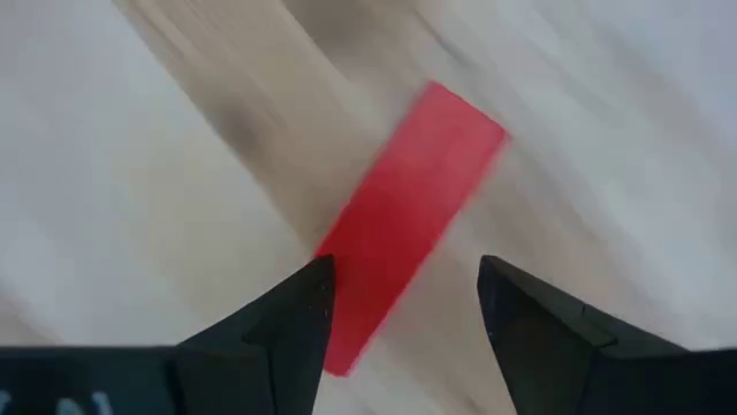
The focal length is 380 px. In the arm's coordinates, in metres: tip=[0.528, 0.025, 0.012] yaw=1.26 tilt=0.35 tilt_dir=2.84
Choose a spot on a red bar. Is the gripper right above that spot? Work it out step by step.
Red bar: pixel (410, 219)
Where the gripper would land: (409, 271)
Gap right in the image ~ 0.000 m
Gap up in the image ~ 0.015 m
Image right, in the arm's axes = (cos(yaw), sin(yaw)) = (cos(1.26), sin(1.26)) = (0.306, 0.952)
Image up, in the arm's axes = (-sin(yaw), cos(yaw)) = (-0.952, 0.306)
Move = gap right * image right + gap up * image up = 0.000 * (0.306, 0.952) + 0.015 * (-0.952, 0.306) = (-0.014, 0.005) m
Target = tip + move = (0.528, 0.025) + (-0.014, 0.005) = (0.514, 0.030) m
Distance to move = sqrt((-0.014)**2 + 0.005**2) = 0.015 m
Lined up (within 0.02 m)? 0.015 < 0.02, so yes
